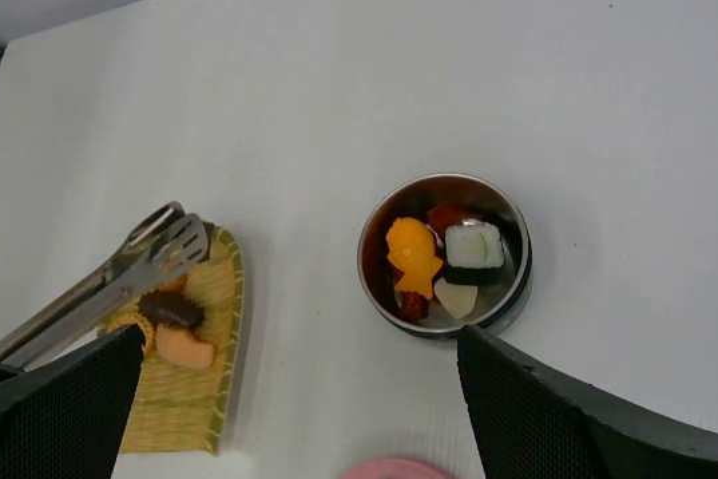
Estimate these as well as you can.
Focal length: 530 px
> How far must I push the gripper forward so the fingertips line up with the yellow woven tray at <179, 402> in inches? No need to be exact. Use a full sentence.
Moving straight along its axis, the tool tip reaches the level of the yellow woven tray after 5 inches.
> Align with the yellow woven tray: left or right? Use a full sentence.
In the photo, the yellow woven tray is found to the left of the gripper.
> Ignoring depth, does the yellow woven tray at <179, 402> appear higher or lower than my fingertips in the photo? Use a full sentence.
In the photo, the yellow woven tray at <179, 402> appears lower than the fingertips.
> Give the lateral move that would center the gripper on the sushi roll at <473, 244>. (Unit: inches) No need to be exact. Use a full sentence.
The left-right offset of the sushi roll at <473, 244> with respect to the end effector is 5 inches to the right.
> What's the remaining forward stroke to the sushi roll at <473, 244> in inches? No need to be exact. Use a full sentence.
The forward offset of the sushi roll at <473, 244> from the gripper's fingertips along the approach axis is 7 inches.
